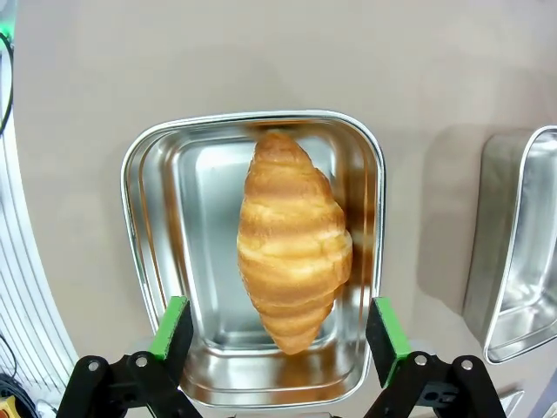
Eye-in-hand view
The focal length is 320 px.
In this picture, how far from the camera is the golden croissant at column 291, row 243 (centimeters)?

About 16.2 cm

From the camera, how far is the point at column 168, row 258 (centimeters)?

About 18.4 cm

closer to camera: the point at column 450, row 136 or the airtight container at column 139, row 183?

The airtight container at column 139, row 183

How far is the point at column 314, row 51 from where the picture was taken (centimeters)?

About 17.5 cm

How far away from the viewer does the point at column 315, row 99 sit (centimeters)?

About 18.4 cm

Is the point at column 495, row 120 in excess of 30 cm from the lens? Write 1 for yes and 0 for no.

0

